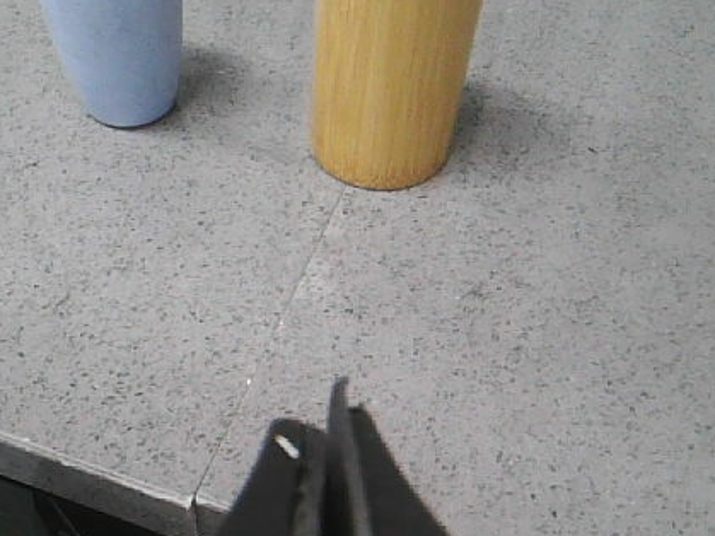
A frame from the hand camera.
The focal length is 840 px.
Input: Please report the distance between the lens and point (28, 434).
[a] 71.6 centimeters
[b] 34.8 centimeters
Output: b
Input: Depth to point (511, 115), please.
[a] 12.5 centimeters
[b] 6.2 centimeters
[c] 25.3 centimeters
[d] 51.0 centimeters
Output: d
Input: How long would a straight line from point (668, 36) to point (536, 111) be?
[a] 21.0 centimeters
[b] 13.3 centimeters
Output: b
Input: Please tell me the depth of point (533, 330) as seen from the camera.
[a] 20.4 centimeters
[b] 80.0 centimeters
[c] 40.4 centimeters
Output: c
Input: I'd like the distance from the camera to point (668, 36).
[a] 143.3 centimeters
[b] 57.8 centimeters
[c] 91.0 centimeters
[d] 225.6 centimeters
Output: b
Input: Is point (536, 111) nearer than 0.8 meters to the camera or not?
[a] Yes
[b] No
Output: a
